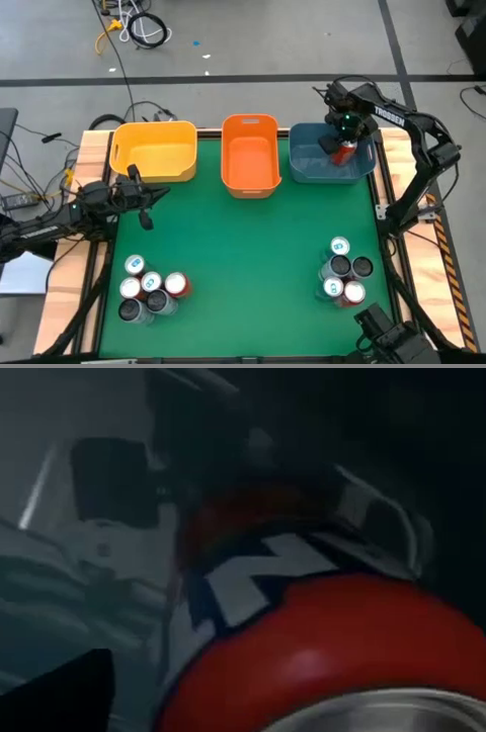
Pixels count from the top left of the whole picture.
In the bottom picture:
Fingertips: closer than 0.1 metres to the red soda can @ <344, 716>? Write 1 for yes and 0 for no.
1
